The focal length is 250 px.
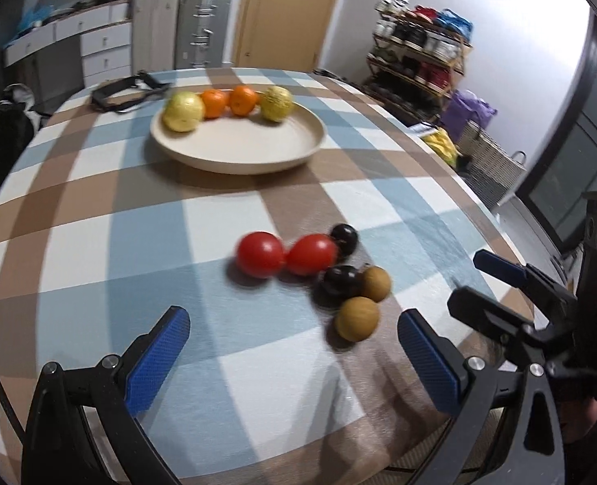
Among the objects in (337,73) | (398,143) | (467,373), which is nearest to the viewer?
(467,373)

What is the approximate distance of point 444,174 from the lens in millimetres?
348

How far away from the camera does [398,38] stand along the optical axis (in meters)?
1.089

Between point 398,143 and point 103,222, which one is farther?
point 398,143

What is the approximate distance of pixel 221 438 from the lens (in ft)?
0.316

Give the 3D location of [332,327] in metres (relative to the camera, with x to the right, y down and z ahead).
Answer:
(0.022, 0.054, 0.153)

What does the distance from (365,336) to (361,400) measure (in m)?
0.042

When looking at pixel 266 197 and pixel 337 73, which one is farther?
pixel 337 73

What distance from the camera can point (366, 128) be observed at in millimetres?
374

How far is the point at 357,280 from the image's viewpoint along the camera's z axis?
0.155 metres

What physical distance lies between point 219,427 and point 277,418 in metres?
0.032

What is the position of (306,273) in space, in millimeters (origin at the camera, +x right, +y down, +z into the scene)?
(5, 20, 160)

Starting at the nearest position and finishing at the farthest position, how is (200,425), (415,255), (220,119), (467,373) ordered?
(467,373) → (200,425) → (415,255) → (220,119)

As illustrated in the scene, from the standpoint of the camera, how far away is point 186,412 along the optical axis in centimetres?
10.1

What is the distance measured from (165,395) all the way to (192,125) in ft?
0.828

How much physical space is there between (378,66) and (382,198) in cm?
192.2

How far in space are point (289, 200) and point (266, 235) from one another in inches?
2.86

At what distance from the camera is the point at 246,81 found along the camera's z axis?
16.48 inches

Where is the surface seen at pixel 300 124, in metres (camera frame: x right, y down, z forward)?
(0.003, -0.153, 0.302)

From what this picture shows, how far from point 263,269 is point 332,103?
40.2cm

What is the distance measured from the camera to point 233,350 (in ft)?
0.428

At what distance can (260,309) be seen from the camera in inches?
5.92

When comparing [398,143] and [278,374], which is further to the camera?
[398,143]
